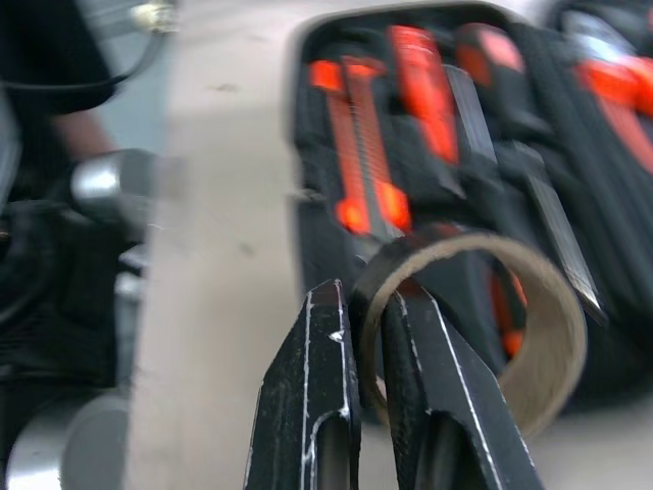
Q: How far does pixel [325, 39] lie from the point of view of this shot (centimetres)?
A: 25.1 cm.
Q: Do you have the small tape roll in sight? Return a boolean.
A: True
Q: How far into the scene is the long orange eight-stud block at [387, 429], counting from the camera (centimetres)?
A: Not in frame.
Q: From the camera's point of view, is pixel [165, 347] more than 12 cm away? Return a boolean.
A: True
